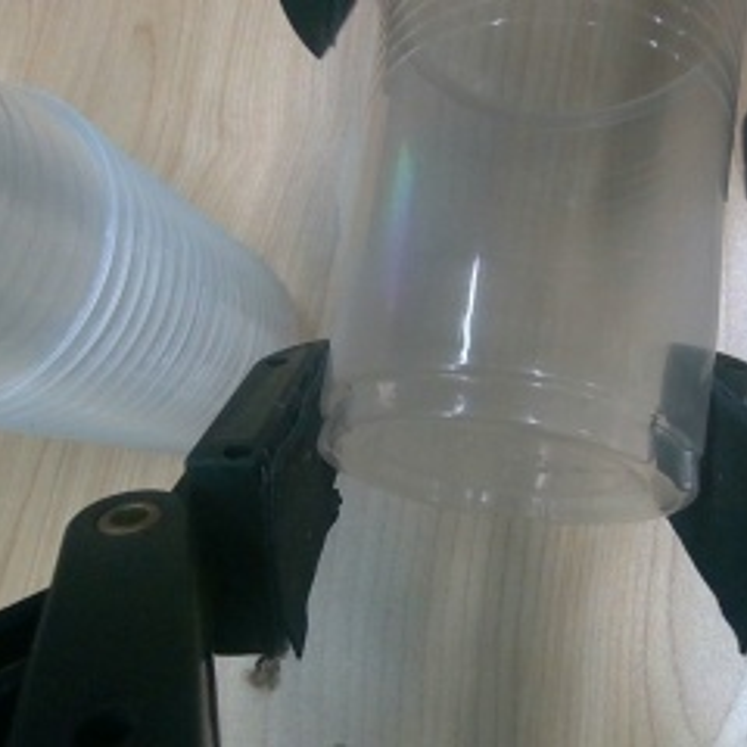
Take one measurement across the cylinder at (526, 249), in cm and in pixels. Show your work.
Physical size: about 4.7 cm
Opposite edges: (354, 235), (717, 266)
Size in pixels = sqrt((717 - 354)^2 + (266 - 235)^2) = 364 px
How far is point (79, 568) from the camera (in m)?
0.063
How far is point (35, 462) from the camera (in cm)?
22.9
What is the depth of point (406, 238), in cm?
8.3
